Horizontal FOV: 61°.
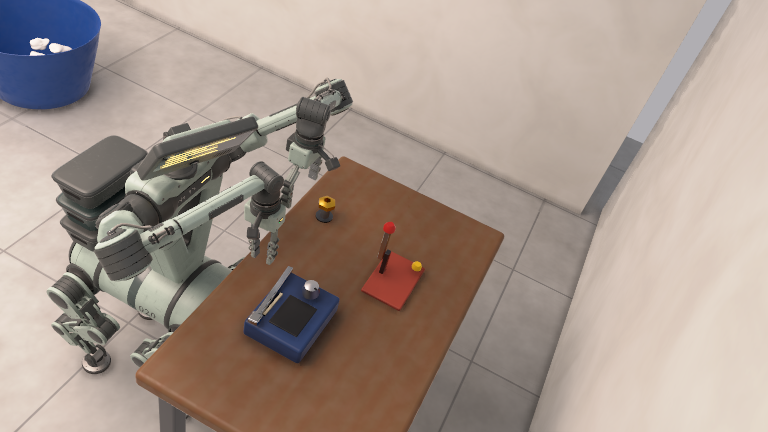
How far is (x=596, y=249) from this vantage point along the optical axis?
302.2 cm

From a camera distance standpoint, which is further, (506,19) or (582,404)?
(506,19)

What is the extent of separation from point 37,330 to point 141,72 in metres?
1.702

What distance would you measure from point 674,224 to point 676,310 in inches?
18.20

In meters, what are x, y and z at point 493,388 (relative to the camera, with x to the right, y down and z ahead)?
(0.433, 0.682, 2.561)

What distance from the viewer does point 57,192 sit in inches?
110.23

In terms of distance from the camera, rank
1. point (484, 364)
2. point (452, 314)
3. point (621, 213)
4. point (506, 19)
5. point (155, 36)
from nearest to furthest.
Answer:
1. point (452, 314)
2. point (484, 364)
3. point (621, 213)
4. point (506, 19)
5. point (155, 36)

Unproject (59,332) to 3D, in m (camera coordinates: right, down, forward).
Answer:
(-1.076, 0.386, 2.150)

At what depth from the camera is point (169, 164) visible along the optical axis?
1500 mm

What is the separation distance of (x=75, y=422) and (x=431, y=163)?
211.0 cm

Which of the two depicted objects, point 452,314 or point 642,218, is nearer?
point 452,314

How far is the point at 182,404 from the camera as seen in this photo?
4.688 ft

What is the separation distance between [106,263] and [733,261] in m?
1.174

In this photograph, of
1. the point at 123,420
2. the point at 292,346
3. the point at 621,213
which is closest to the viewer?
the point at 292,346

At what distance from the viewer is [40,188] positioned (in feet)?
9.171

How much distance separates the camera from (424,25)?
10.589 ft

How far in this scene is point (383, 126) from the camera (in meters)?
3.656

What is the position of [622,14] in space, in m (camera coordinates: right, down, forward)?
(1.030, -0.870, 2.797)

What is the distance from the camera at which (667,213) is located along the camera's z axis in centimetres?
195.1

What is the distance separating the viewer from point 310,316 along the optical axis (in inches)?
62.39

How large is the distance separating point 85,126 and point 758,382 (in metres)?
3.047

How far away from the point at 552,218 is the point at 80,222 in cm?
233.7
